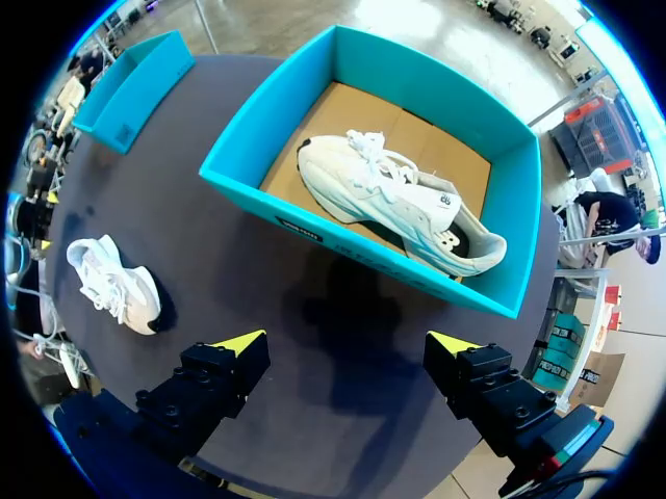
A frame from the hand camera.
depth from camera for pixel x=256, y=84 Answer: Approximately 30.9 cm.
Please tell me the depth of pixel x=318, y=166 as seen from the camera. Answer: I'd say 24.9 cm.
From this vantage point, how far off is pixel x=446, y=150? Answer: Depth: 33.8 cm.
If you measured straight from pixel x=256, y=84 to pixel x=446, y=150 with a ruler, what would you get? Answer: The distance is about 39.3 cm.
